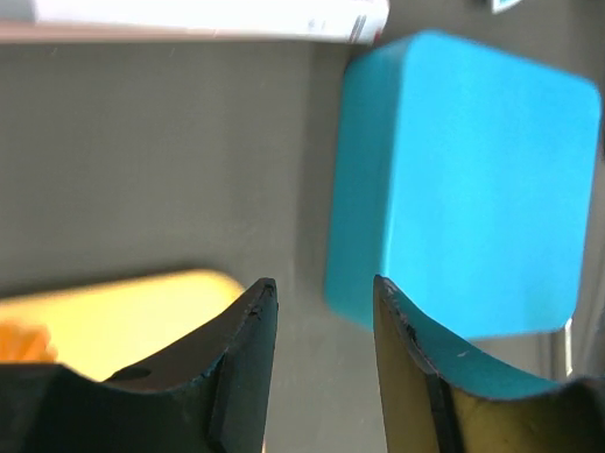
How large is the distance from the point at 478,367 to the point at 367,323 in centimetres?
20.1

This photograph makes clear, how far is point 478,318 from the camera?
0.291 meters

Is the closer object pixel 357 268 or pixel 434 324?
pixel 434 324

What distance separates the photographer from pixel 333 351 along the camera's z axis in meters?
0.323

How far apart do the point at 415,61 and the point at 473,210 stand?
98mm

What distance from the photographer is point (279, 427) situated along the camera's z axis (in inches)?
12.14

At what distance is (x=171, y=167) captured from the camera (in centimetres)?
26.0

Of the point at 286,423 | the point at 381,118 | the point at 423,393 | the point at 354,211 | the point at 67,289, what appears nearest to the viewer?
the point at 423,393

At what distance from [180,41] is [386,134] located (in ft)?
0.416

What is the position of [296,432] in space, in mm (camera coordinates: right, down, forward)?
(-4, 144, 315)

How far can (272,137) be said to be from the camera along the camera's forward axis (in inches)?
11.28

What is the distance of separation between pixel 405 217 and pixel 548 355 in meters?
0.293

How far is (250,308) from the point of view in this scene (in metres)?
0.115

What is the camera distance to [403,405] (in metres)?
0.088

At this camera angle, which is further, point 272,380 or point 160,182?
point 272,380

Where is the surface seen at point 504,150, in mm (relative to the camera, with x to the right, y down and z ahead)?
(130, -49, 287)

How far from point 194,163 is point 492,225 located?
0.190 meters

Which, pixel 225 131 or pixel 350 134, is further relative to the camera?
pixel 350 134

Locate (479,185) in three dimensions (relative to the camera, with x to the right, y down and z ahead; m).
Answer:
(0.111, -0.026, 0.281)

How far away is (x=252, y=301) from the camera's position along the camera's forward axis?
12.1cm

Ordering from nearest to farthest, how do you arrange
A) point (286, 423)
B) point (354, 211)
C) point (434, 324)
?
point (434, 324) < point (354, 211) < point (286, 423)

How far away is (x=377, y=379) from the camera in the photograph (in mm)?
343

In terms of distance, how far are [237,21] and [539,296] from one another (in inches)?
10.53
